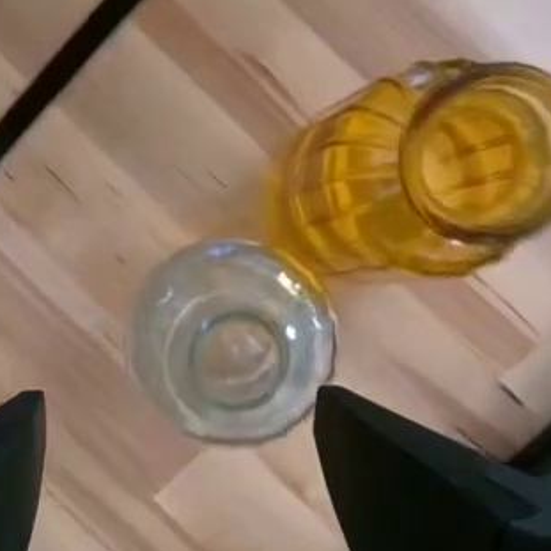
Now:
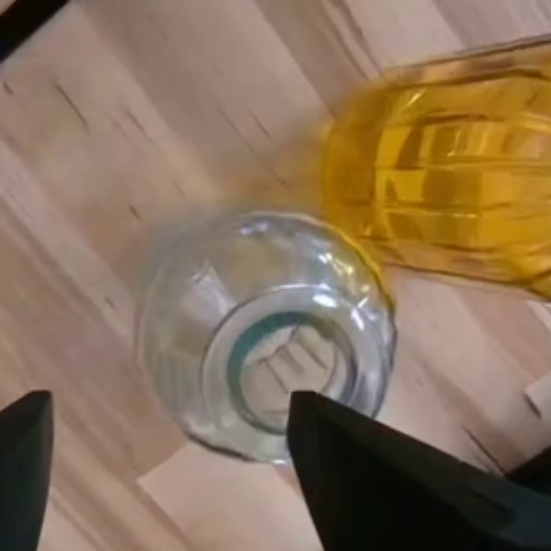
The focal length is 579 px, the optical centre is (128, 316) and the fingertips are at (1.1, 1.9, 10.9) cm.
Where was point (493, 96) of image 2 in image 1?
[342, 127]
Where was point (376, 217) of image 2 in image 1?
[302, 234]
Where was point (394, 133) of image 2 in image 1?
[300, 166]
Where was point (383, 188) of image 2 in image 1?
[300, 210]
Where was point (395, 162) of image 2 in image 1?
[302, 187]
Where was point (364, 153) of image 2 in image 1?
[288, 185]
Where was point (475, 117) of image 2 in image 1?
[333, 144]
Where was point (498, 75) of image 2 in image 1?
[345, 112]
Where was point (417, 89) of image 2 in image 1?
[313, 129]
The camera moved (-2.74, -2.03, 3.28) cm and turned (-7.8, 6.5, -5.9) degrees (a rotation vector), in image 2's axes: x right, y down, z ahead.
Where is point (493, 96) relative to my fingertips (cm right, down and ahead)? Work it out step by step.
In image 1: (342, 127)
Lens distortion: small
With the camera's turn undone = (342, 127) rotated by (7.8, -6.5, 5.9) degrees = (301, 65)
Parallax in x = 301 - 493 = -192 px
Pixels from centre = 301 - 128 = 173 px
Depth = (focal length * move right - pixels from centre * move ahead) / parallax = (579 * (-2.74) - 173 * 3.28) / (-192) = (-1586.46 - 567.44) / (-192) = -2153.9 / (-192) = 11.2 cm
Right of the camera = (x - centre x) * depth / focal length = (493 - 128) * 11.2 / 579 = 7.1 cm
Down from the camera = (y - centre y) * depth / focal length = (96 - 316) * 11.2 / 579 = -4.3 cm
From the fingertips = (right, down, depth) - fingertips = (7.1, -4.3, 11.2) - (1.1, 1.9, 10.9) = (6.0, -6.2, 0.3) cm
Between the fingers? no
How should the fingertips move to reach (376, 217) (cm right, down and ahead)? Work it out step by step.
In image 1: (302, 234)
Lens distortion: small
With the camera's turn undone = (302, 234) rotated by (7.8, -6.5, 5.9) degrees = (248, 170)
Parallax in x = 248 - 376 = -128 px
Pixels from centre = 248 - 128 = 120 px
Depth = (focal length * move right - pixels from centre * move ahead) / parallax = (579 * (-2.74) - 120 * 3.28) / (-128) = (-1586.46 - 393.6) / (-128) = -1980.06 / (-128) = 15.5 cm
Right of the camera = (x - centre x) * depth / focal length = (376 - 128) * 15.5 / 579 = 6.6 cm
Down from the camera = (y - centre y) * depth / focal length = (217 - 316) * 15.5 / 579 = -2.7 cm
From the fingertips = (right, down, depth) - fingertips = (6.6, -2.7, 15.5) - (1.1, 1.9, 10.9) = (5.5, -4.6, 4.6) cm
Between the fingers? no
